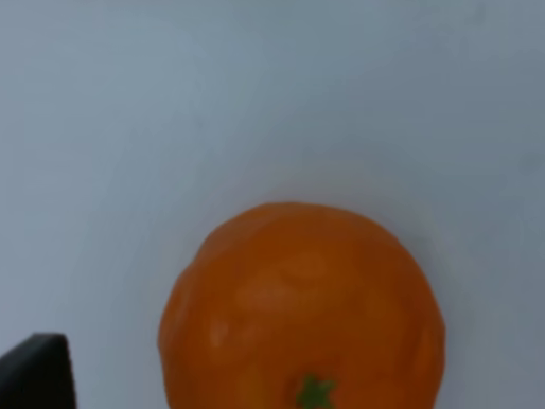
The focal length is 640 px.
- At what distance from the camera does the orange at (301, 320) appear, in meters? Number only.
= 0.136
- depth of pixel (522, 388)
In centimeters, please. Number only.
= 20.6
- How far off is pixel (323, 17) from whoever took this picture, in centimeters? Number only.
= 18.4
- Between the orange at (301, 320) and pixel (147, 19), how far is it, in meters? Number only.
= 0.101
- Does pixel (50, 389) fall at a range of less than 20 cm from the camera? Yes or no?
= Yes.
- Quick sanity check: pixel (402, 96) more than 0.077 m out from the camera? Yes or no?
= Yes.
